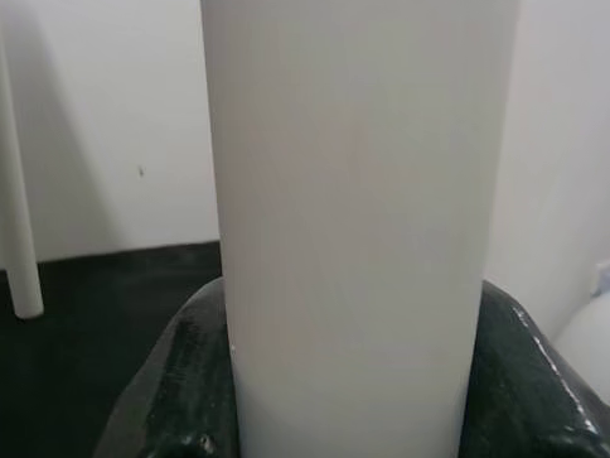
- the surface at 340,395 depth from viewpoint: 60 mm.
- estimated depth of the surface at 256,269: 60 mm.
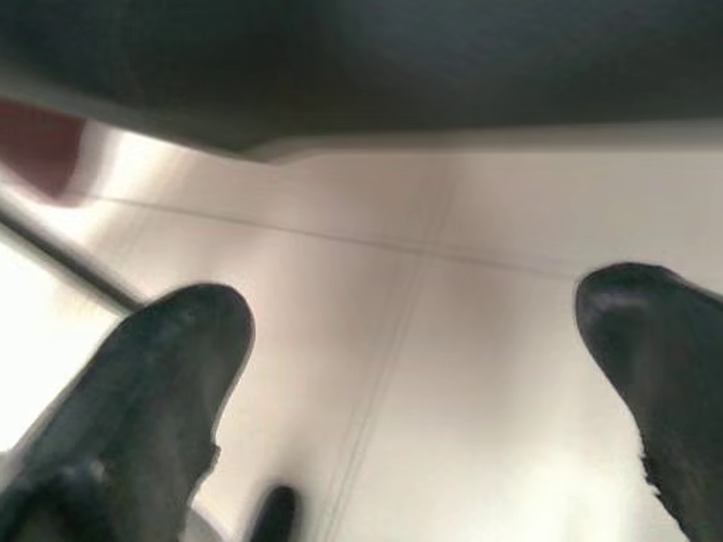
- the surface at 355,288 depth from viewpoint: 831 mm.
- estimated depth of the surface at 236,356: 100 mm.
